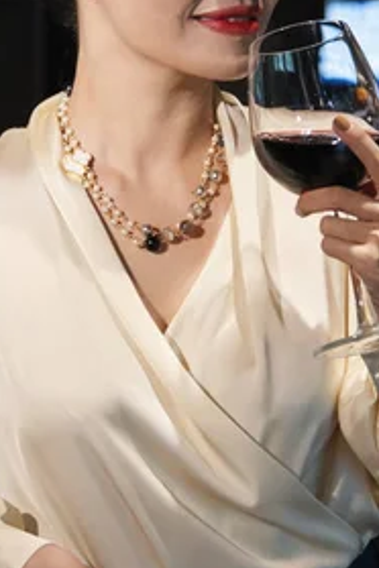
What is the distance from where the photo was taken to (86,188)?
1.86 meters

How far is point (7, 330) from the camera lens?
1786 mm

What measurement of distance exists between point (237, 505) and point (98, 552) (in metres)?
0.13

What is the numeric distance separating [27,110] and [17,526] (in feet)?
8.86

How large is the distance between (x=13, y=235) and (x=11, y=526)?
0.26m

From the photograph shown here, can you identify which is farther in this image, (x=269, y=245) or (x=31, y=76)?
(x=31, y=76)

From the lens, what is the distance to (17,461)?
178cm

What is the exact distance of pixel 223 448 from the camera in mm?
1753

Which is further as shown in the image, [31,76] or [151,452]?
[31,76]

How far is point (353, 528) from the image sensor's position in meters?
1.84

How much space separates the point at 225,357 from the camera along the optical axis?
5.84ft

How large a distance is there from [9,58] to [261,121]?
2.78m

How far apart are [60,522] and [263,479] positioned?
180 millimetres

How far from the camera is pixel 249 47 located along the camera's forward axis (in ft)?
5.73

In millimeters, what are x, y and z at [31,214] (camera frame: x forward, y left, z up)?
(1835, 141, 62)

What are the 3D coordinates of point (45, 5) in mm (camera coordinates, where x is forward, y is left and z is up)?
(4279, 300, 583)

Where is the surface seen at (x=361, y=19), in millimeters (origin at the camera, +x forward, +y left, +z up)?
(6284, -527, 810)

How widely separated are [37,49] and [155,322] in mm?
2538

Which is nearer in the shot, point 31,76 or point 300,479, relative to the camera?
point 300,479

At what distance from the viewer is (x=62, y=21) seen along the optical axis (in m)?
1.99

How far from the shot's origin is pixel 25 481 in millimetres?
1779
